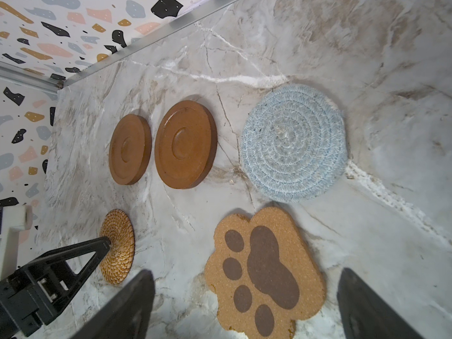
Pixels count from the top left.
Please estimate how far the blue woven round lies ahead of the gripper tips along its pointing axis.
(A) 77 millimetres (B) 301 millimetres (C) 121 millimetres (D) 191 millimetres
(C) 121 millimetres
Please estimate how far the patterned coaster at 116,265 lies ahead of the gripper tips along its pointing axis.
(A) 710 millimetres (B) 168 millimetres (C) 345 millimetres (D) 81 millimetres
(B) 168 millimetres
Please estimate how far the paw-shaped coaster at 264,278 lies ahead of the gripper tips along its pointing axis.
(A) 42 millimetres (B) 71 millimetres
(B) 71 millimetres
